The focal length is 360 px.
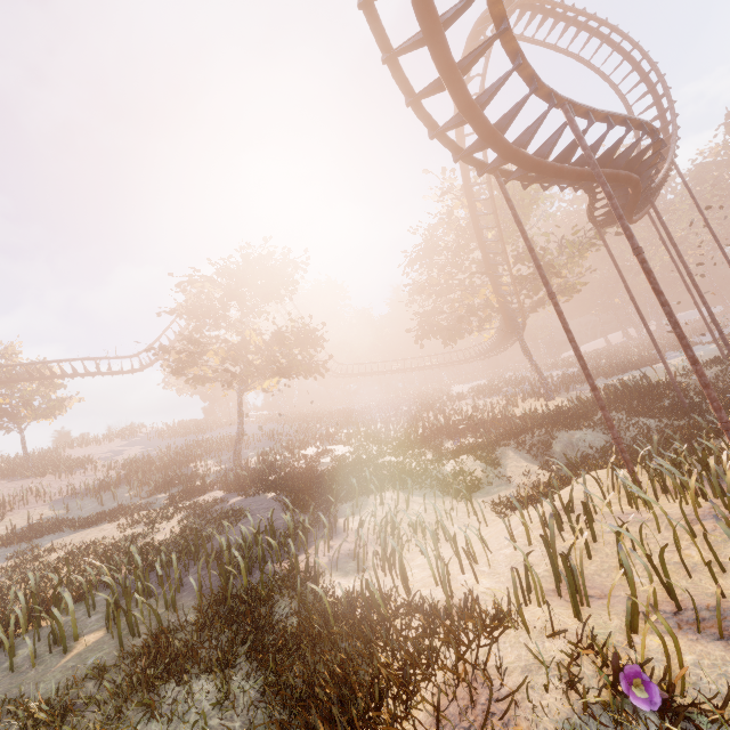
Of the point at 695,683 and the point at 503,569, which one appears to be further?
the point at 503,569

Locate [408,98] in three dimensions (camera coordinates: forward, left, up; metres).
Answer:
(8.12, -0.98, 5.93)

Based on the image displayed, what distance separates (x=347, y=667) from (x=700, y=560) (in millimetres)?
5813

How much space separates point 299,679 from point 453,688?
325 centimetres

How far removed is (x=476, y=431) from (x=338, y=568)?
52.8ft

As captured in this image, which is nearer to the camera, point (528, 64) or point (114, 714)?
point (114, 714)

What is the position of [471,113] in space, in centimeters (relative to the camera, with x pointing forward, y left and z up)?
(768, -224, 529)

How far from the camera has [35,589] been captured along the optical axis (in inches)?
461

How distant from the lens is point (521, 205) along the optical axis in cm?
2797

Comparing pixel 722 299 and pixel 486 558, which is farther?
pixel 722 299

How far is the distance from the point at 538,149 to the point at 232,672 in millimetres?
12901

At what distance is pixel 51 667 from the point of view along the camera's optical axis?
7.21m

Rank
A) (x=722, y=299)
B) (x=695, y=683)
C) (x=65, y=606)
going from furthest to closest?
1. (x=722, y=299)
2. (x=65, y=606)
3. (x=695, y=683)

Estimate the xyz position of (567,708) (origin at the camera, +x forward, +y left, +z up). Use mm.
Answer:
(3734, -2071, -3518)

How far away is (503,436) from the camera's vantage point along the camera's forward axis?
60.6ft

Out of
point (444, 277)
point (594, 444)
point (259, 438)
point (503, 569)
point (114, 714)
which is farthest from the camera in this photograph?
point (259, 438)

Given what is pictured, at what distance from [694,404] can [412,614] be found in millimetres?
17602

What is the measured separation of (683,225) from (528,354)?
64430 millimetres

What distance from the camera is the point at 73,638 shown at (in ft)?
27.0

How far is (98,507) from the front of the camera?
74.0 feet

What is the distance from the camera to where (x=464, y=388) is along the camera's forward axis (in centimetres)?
5450

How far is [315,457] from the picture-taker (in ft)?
84.3

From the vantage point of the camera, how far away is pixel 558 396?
3066 centimetres
